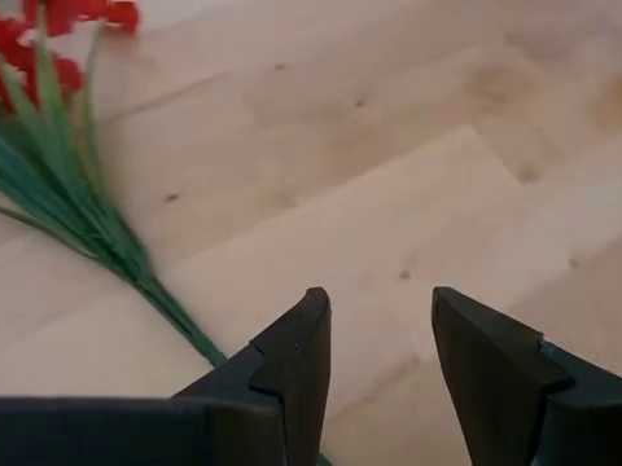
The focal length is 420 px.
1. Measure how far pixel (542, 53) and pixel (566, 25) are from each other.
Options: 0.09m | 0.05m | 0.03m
0.03m
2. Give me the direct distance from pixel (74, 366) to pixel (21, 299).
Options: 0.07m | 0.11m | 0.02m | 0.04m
0.04m
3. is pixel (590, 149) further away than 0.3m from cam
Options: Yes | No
No
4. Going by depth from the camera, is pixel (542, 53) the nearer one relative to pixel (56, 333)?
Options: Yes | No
No
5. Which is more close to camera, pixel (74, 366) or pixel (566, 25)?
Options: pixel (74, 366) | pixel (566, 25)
pixel (74, 366)
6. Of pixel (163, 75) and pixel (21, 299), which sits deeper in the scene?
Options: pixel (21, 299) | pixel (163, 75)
pixel (163, 75)
